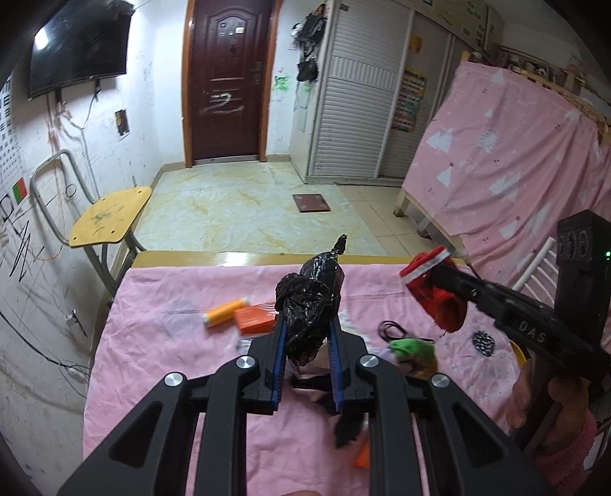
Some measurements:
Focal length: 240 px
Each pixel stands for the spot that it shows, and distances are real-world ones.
### How far does the point at (190, 199) sit from the point at (395, 179)?
6.9 feet

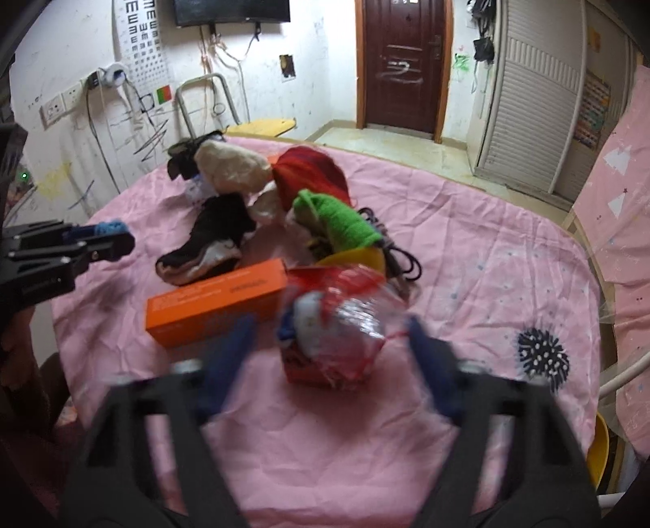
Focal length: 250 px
### How far does the point at (132, 267) sit from the point at (225, 245)?
0.4 feet

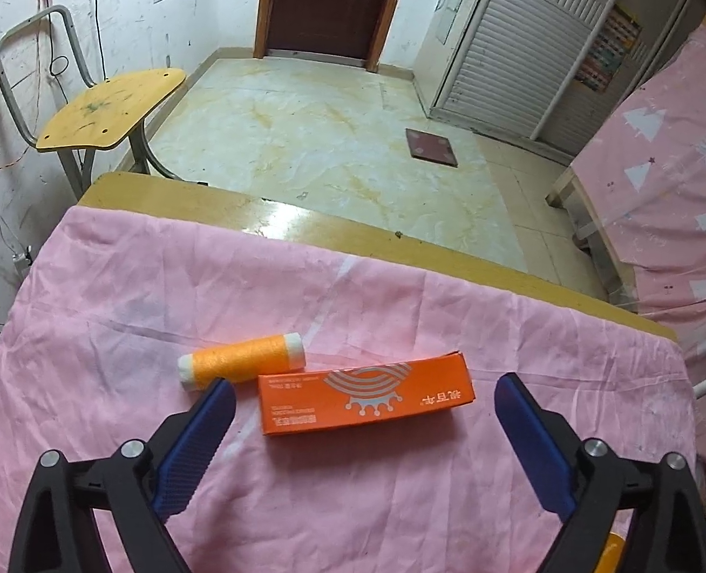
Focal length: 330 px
### How far does the point at (452, 106) sit from the point at (488, 429)?
6.7 feet

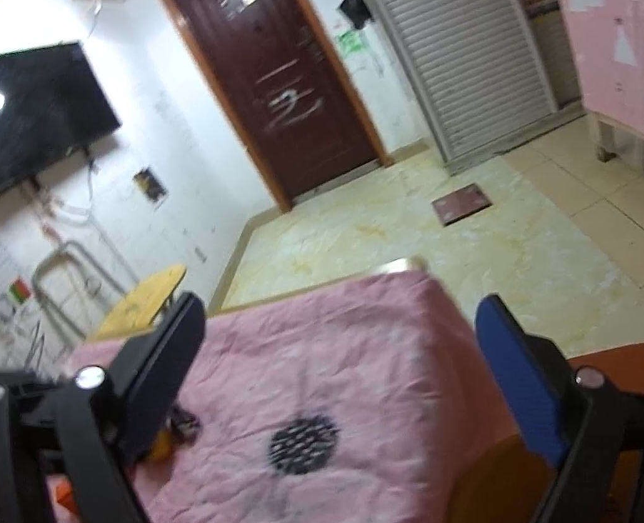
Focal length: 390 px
### How far does the point at (135, 12) sit from the point at (255, 121)?
4.2 feet

